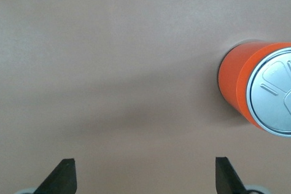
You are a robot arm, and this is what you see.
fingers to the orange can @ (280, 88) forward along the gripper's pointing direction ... 10.2 inches
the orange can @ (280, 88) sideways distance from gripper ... right 8.9 inches
